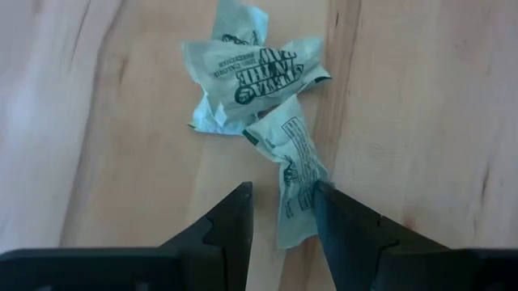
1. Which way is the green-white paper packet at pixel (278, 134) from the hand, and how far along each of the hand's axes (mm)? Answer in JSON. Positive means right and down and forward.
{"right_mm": -4, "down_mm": -27, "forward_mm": -3}
